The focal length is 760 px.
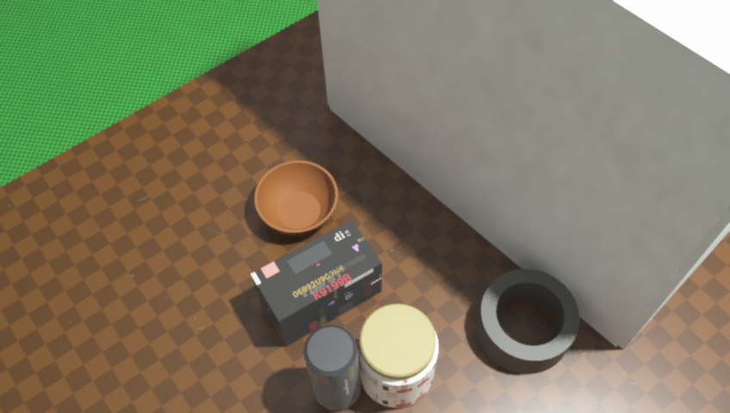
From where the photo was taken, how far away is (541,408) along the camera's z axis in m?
0.843

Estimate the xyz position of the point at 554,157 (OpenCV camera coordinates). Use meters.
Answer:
(0.181, -0.047, 0.724)

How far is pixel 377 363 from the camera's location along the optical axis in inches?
29.86

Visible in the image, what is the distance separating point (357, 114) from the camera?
0.998 metres

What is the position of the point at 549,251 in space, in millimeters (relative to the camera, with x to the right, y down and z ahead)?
(207, 51, 850)

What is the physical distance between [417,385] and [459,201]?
25.3cm

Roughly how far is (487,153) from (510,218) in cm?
9.5

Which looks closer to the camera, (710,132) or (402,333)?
(710,132)

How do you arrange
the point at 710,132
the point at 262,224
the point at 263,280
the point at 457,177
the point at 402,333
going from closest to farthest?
the point at 710,132 < the point at 402,333 < the point at 263,280 < the point at 457,177 < the point at 262,224

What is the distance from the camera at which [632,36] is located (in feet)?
1.815

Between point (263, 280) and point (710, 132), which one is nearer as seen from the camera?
point (710, 132)

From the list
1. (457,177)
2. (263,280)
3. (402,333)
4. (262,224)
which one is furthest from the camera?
(262,224)

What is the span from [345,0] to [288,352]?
40.4 cm

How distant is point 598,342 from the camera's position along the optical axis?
2.887 feet

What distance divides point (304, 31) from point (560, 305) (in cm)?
55.5

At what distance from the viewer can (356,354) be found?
744 mm

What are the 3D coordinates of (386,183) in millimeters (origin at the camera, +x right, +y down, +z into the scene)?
(28, -30, 993)

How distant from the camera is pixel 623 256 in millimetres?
746

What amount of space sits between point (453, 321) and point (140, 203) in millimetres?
429

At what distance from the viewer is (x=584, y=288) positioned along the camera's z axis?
2.773 ft

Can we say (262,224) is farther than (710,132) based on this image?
Yes

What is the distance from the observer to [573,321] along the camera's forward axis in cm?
84.2

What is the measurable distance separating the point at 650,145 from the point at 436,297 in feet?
1.205
